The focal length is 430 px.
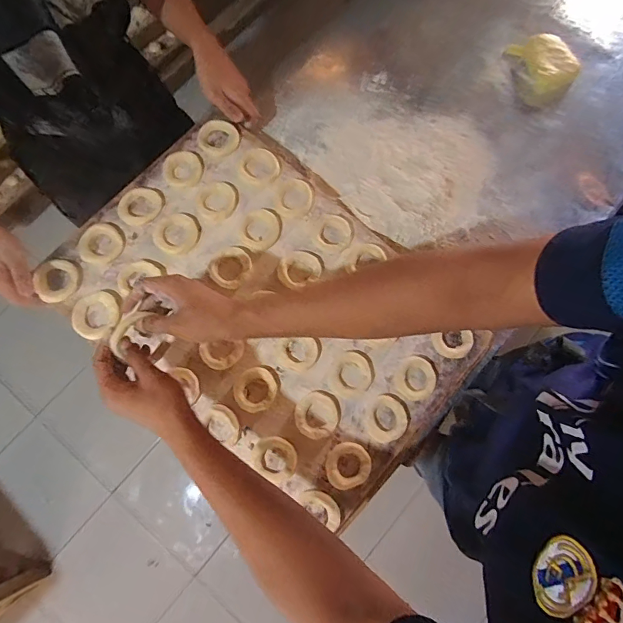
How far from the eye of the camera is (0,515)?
1.46 meters

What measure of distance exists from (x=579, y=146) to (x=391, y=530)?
116.4 cm

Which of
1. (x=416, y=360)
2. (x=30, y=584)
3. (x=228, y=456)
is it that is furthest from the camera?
(x=30, y=584)

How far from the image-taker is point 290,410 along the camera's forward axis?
62.7 cm

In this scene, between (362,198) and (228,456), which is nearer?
(228,456)

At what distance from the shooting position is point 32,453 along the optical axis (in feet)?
5.16

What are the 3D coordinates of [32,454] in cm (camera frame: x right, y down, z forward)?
(-102.1, 52.4, 157.2)

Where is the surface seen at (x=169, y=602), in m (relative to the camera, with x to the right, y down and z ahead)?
(-0.457, 0.938, 1.383)

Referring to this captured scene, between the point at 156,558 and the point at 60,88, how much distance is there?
1.40 metres

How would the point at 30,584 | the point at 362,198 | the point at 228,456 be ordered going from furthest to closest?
the point at 30,584 > the point at 362,198 > the point at 228,456

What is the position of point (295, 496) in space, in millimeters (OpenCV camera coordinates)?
(-22, 254, 590)

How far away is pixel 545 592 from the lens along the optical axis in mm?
274

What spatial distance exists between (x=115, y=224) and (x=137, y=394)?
0.33 metres

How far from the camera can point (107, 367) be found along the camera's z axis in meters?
0.51

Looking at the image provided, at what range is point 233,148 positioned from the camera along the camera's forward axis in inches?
28.71

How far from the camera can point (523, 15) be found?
2.758 ft

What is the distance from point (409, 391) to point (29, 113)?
0.74 meters

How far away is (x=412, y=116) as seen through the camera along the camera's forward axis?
0.80m

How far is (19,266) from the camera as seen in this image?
62.8 centimetres

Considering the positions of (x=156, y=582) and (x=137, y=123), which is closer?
(x=137, y=123)

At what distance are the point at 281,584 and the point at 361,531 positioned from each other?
3.466ft

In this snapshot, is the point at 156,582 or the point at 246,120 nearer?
the point at 246,120

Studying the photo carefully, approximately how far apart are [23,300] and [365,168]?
583mm
